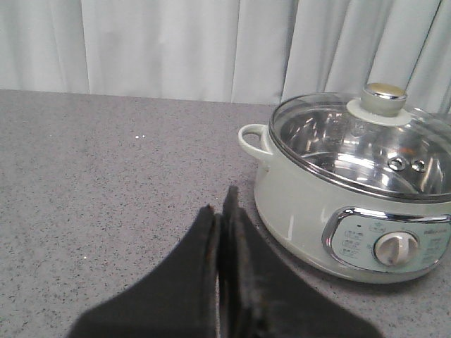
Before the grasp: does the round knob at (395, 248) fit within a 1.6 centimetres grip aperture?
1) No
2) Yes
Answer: 1)
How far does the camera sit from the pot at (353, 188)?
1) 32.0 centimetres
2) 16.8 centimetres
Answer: 1)
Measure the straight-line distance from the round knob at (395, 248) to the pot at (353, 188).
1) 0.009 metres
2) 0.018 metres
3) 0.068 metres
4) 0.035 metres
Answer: 3)
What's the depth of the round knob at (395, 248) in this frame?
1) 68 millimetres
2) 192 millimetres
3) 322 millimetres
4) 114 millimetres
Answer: 3)
